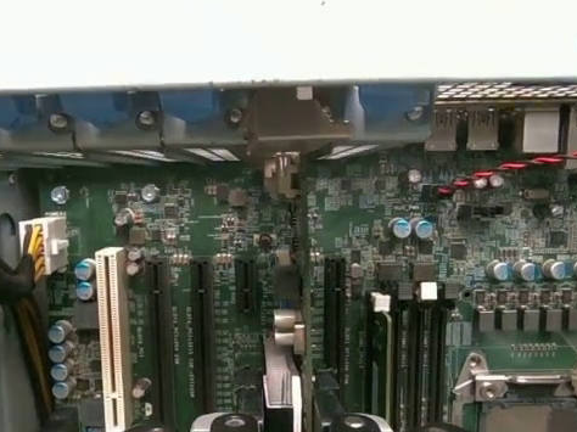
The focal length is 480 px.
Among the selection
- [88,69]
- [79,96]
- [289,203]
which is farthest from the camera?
[289,203]

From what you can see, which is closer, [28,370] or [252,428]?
[252,428]

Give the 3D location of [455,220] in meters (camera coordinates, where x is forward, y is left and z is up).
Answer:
(0.225, -0.077, -0.002)

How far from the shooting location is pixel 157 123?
0.109 metres

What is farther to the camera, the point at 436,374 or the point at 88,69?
the point at 436,374

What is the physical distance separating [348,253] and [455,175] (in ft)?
0.197

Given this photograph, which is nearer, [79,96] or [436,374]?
[79,96]

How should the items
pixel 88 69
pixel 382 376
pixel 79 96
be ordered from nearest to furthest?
1. pixel 88 69
2. pixel 79 96
3. pixel 382 376

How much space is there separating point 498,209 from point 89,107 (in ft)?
0.579

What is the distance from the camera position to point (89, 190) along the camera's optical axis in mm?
216

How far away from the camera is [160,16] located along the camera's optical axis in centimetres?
6.8

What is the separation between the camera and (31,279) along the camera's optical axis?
17.2cm

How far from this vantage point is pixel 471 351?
0.756ft

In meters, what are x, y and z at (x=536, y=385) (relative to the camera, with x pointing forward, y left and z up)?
(0.232, -0.118, -0.081)

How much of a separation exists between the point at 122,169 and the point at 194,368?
0.099 metres

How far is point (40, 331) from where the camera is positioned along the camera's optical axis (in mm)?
209

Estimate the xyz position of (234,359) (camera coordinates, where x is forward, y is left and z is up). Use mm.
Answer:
(225, 26, -68)

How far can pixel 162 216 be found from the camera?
0.717 ft

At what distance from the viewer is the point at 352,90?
108mm

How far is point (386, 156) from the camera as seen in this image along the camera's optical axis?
0.724ft

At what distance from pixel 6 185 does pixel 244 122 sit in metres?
0.143

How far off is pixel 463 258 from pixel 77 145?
17.9 centimetres

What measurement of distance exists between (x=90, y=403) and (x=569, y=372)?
0.230 metres
